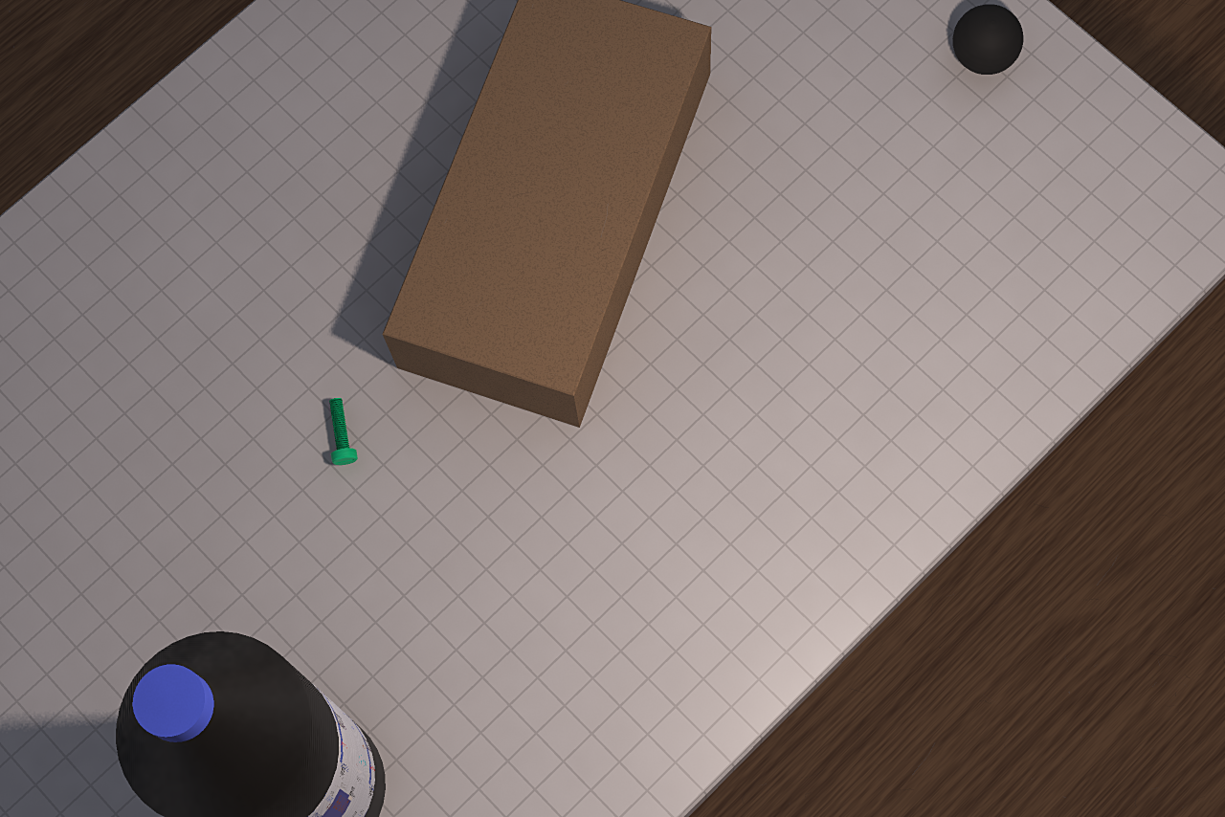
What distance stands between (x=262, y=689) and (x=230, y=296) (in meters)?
0.393

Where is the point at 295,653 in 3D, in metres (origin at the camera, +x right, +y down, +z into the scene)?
(-0.182, 0.141, 1.130)

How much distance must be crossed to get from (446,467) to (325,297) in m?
0.132

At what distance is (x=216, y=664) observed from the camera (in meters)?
0.855

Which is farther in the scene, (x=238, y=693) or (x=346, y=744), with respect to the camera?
(x=346, y=744)

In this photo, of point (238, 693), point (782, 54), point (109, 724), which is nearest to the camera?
point (238, 693)

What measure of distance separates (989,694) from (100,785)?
3.253 feet

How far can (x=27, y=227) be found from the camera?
3.989 feet

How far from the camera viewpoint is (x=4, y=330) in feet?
3.924

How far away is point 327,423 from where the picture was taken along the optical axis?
1171 mm

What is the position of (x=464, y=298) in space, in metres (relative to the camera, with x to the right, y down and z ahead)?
(-0.084, -0.063, 1.124)

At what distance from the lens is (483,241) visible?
113.4cm

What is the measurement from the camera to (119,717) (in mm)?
884

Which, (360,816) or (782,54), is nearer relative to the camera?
(360,816)

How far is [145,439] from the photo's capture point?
117.2cm

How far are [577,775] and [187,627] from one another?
24.2 centimetres

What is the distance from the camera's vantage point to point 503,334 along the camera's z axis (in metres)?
1.116

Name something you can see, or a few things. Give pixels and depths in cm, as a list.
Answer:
- bottle (241,737): 84.5 cm
- box (550,203): 114.0 cm
